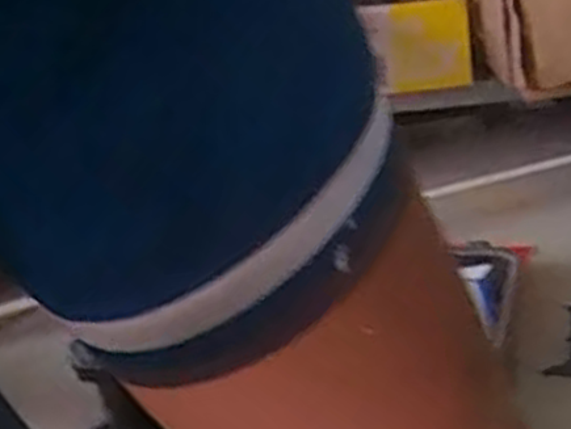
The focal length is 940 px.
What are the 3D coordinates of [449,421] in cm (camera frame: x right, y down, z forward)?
(4.0, 5.1, 22.8)

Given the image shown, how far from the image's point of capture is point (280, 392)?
9.44 inches

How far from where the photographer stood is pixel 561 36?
1041mm

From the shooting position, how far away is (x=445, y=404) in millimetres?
230

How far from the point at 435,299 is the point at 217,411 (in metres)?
0.062

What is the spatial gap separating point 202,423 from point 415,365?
5.6cm

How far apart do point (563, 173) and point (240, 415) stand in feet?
3.333

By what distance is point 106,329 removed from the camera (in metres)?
0.207

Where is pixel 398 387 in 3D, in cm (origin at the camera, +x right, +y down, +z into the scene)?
(2.8, 4.3, 23.2)

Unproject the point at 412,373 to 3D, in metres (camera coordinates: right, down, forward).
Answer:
(0.032, 0.039, 0.233)

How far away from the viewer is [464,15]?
1.152 m

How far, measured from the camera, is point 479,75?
1187 millimetres

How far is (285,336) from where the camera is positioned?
20.2 centimetres

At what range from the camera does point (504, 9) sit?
1.089m

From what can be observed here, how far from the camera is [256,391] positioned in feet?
0.791

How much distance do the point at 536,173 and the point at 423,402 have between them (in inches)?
40.64
